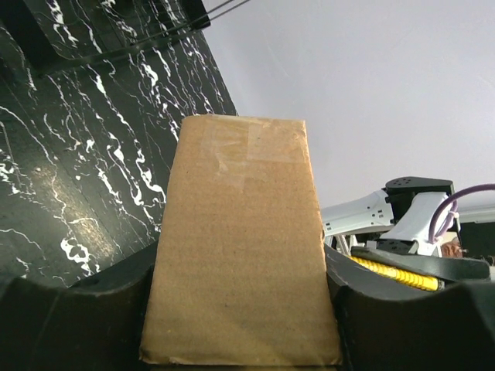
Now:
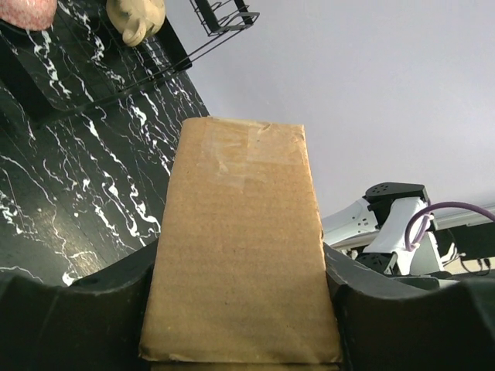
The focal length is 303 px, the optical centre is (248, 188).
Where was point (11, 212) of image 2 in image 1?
[7, 170]
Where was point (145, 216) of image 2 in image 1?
[151, 184]
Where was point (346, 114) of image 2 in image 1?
[368, 94]
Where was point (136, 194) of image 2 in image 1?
[142, 160]
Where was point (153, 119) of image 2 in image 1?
[165, 80]
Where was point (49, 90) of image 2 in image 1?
[53, 35]
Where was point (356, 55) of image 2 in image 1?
[389, 30]
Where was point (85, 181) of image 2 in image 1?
[89, 141]
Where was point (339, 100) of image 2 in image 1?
[364, 79]
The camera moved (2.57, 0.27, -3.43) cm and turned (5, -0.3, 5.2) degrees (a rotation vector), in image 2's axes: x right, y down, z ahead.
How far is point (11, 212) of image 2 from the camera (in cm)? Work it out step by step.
In image 1: (7, 170)
Lens distortion: small
With the camera's turn undone = (7, 170) rotated by (-5, 0.3, -5.2) degrees = (10, 218)
Shift in y = 218 - 212 = 6 px, too small to triangulate
Estimated depth ≈ 37.0 cm
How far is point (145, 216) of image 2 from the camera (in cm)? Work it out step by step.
In image 1: (151, 184)
Lens distortion: small
With the camera's turn undone = (151, 184) rotated by (-5, 0.3, -5.2) degrees = (154, 219)
Shift in x = 154 - 145 = 9 px, too small to triangulate
Estimated depth ≈ 54.9 cm
